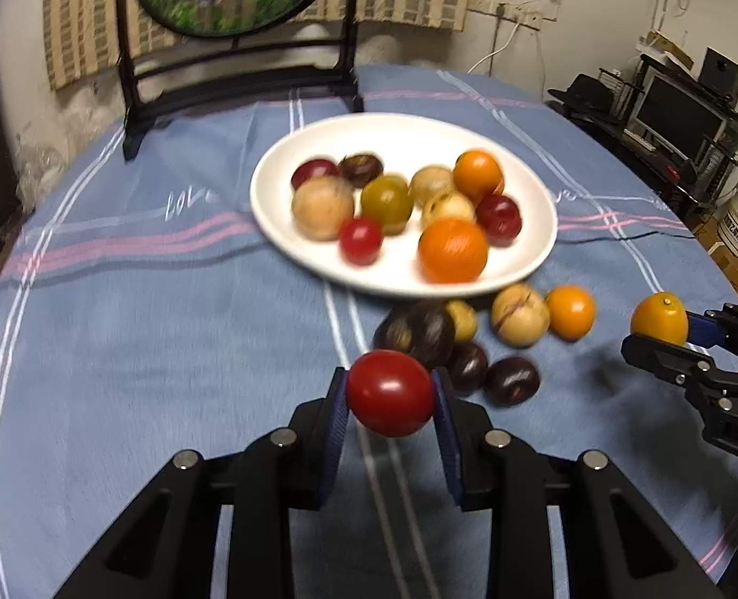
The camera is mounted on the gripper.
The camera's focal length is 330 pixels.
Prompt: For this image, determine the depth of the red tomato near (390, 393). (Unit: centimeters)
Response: 10.0 centimeters.

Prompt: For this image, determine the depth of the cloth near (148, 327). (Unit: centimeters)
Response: 18.4 centimeters.

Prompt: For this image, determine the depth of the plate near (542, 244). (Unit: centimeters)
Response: 21.9 centimeters.

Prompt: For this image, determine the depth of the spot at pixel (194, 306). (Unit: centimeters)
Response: 19.9 centimeters.

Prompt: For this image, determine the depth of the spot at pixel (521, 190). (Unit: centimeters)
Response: 27.9 centimeters.

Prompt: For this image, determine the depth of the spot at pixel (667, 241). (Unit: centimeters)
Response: 27.6 centimeters.

